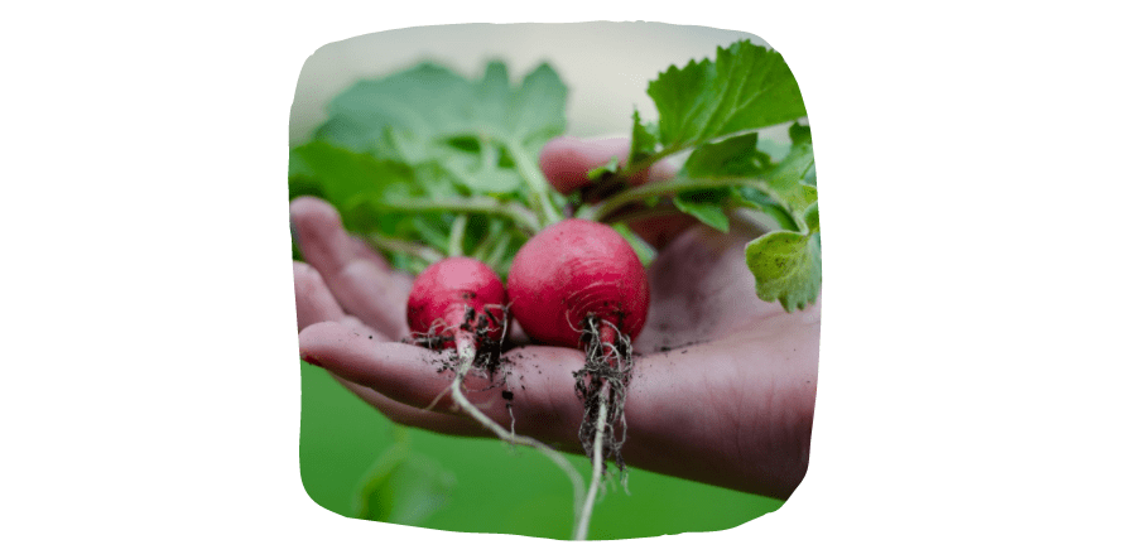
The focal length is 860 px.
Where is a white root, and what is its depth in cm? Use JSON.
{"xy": [514, 438], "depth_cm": 18.5}
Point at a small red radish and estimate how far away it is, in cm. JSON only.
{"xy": [472, 335], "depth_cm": 19.3}
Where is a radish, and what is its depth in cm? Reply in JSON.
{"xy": [585, 318], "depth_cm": 19.2}
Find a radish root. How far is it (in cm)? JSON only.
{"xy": [604, 405], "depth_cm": 18.0}
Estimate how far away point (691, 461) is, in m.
0.188
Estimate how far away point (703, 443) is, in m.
0.188
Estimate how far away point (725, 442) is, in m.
0.188
